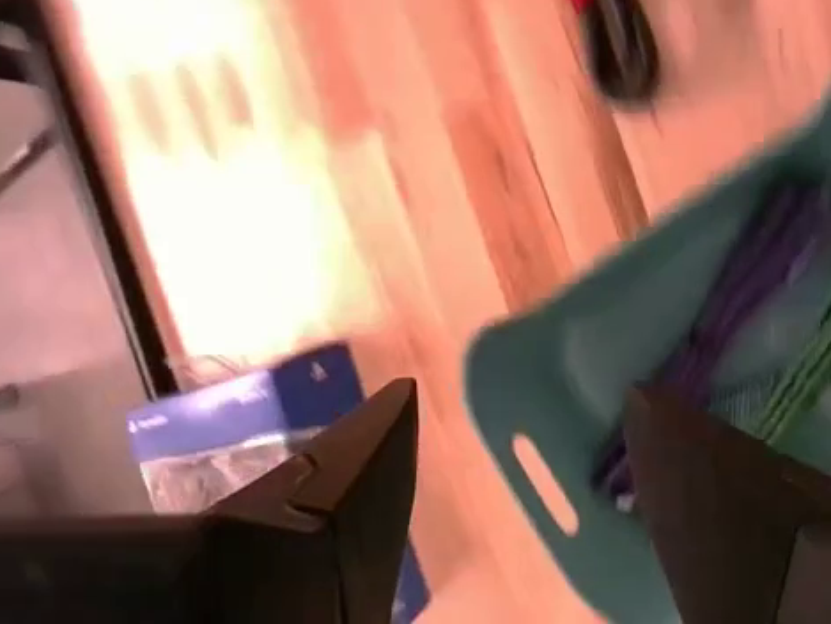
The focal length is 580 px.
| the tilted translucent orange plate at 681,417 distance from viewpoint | tilted translucent orange plate not visible |
